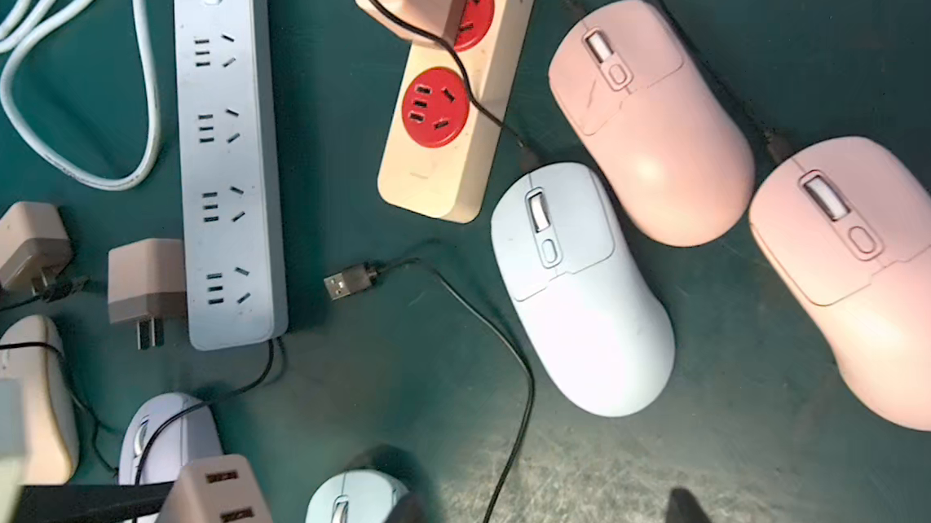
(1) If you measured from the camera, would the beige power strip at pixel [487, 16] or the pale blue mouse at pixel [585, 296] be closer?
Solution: The pale blue mouse, I think.
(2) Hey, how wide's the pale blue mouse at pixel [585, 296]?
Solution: About 5.6 cm across.
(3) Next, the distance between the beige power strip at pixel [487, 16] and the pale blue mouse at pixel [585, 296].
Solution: About 13.5 cm, straight-line.
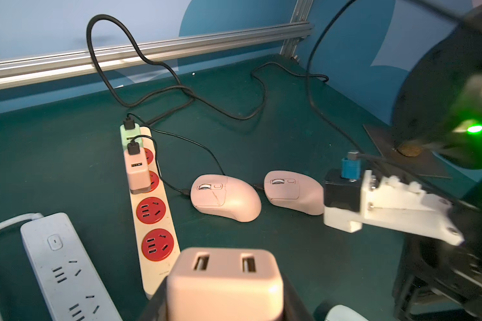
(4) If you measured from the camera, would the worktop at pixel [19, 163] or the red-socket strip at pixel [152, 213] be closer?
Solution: The red-socket strip, I think.
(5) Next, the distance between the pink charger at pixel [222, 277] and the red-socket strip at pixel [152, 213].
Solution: About 21.4 cm, straight-line.
